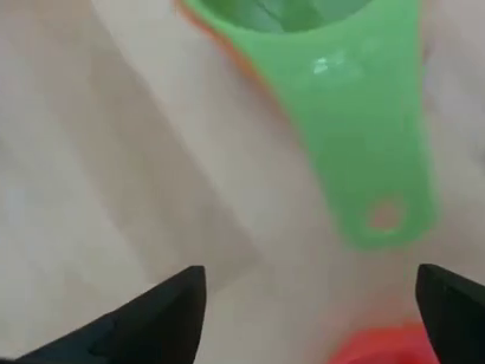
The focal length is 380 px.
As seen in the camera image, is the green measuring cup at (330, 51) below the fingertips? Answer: No.
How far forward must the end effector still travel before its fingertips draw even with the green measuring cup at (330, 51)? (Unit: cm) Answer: Ignoring sideways offset, the green measuring cup at (330, 51) is ahead of the fingertips along the approach axis by 1.7 cm.
